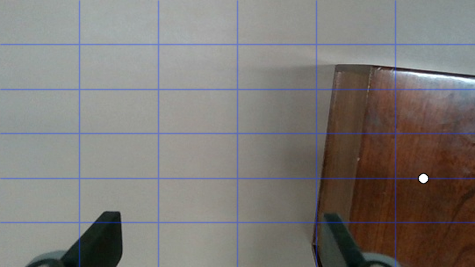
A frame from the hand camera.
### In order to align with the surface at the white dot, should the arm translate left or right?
Right.

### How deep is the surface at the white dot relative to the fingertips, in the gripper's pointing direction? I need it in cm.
23.9 centimetres.

